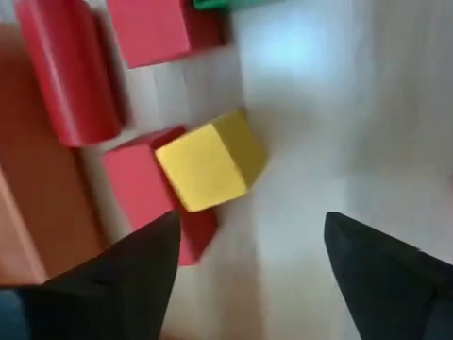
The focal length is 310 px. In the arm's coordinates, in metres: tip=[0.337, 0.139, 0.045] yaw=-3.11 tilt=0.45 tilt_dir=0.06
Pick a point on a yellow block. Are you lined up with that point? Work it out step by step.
Yellow block: pixel (206, 165)
Going straight down, the gripper lands at: (287, 186)
Offset right in the picture ~ -0.023 m
Offset up in the picture ~ 0.018 m
Picture right, in the arm's axes = (cos(yaw), sin(yaw)) = (cos(-3.11), sin(-3.11)) = (-1.000, -0.032)
Picture up, in the arm's axes = (-sin(yaw), cos(yaw)) = (0.032, -1.000)
Move = offset right * picture right + offset up * picture up = -0.023 * (-1.000, -0.032) + 0.018 * (0.032, -1.000) = (0.024, -0.017) m
Target = tip + move = (0.337, 0.139) + (0.024, -0.017) = (0.361, 0.122) m
Length of the move = sqrt(0.024**2 + (-0.017)**2) = 0.029 m
Lined up (within 0.02 m)? 0.029 >= 0.02, so no
